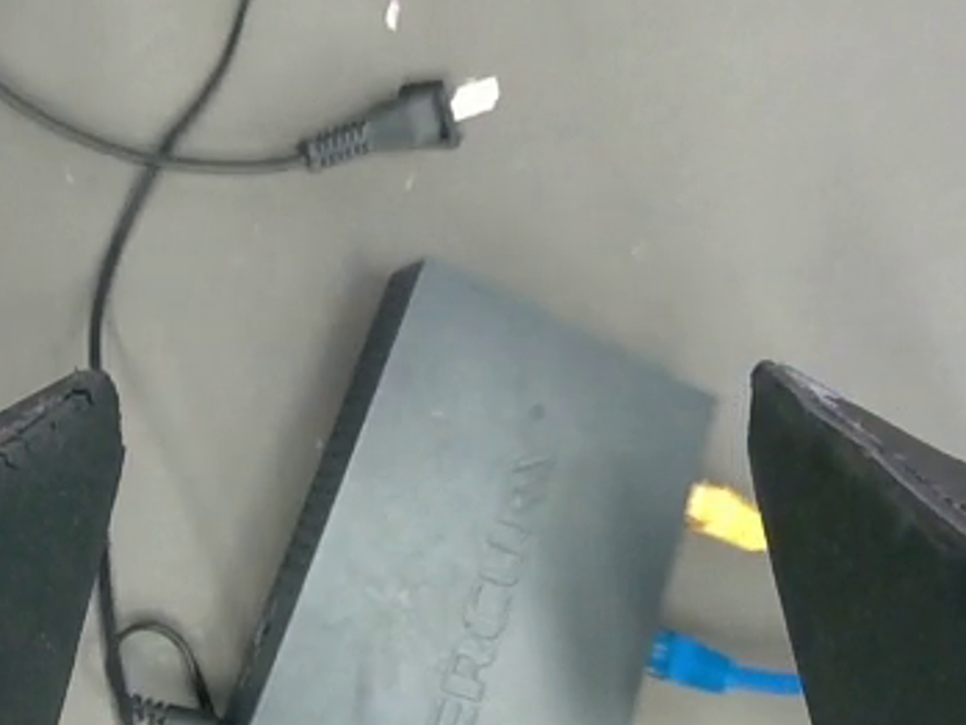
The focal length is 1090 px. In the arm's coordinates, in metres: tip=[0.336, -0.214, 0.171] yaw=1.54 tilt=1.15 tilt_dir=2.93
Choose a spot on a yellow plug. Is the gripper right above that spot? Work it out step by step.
Yellow plug: pixel (721, 516)
Spot straight below the gripper: (228, 460)
Offset right in the image ≈ 0.142 m
Offset up in the image ≈ -0.014 m
Image right, in the arm's axes = (cos(yaw), sin(yaw)) = (cos(1.54), sin(1.54)) = (0.031, 1.000)
Image up, in the arm's axes = (-sin(yaw), cos(yaw)) = (-1.000, 0.031)
Move = offset right × image right + offset up × image up = 0.142 × (0.031, 1.000) + (-0.014) × (-1.000, 0.031) = (0.018, 0.142) m
New position = tip + move = (0.336, -0.214) + (0.018, 0.142) = (0.354, -0.072) m
Distance to move = √(0.018² + 0.142²) = 0.143 m
Lined up (within 0.02 m)? 0.143 ≥ 0.02, so no
